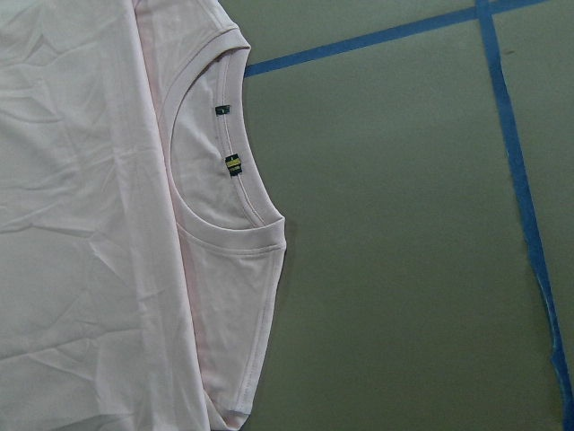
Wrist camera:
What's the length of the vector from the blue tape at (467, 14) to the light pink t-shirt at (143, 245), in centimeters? 32.2cm
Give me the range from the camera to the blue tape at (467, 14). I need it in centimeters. 31.9cm
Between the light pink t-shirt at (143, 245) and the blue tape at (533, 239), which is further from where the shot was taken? the light pink t-shirt
